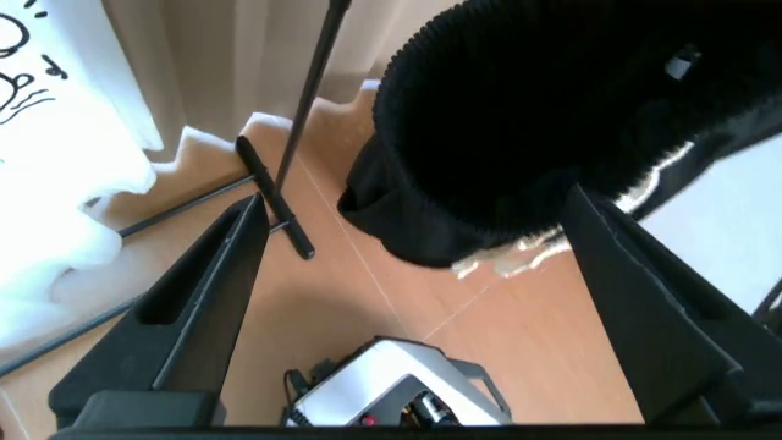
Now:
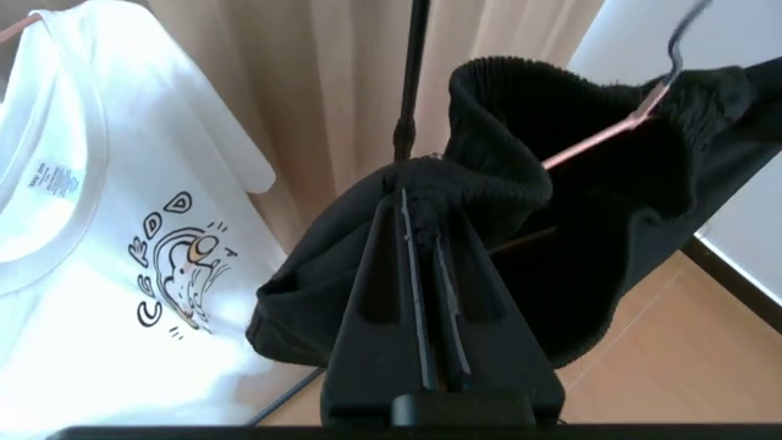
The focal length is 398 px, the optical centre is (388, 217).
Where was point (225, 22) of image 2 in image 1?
out of view
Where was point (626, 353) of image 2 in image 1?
[499, 298]
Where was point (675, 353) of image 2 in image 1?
[538, 303]
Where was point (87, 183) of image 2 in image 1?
out of view
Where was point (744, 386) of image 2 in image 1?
[581, 335]
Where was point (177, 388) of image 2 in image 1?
out of view
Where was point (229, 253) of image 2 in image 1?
[50, 69]
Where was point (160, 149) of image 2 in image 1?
out of view
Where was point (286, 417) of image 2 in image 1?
hidden
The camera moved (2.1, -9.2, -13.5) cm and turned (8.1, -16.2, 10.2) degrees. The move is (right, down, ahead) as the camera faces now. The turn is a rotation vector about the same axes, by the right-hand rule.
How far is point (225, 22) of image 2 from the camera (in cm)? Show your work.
Same point in image 1: out of view, so can't triangulate
Depth by eye ≈ 55.2 cm
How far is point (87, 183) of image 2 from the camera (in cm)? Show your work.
Same point in image 1: out of view, so can't triangulate
Depth by eye ≈ 33.3 cm
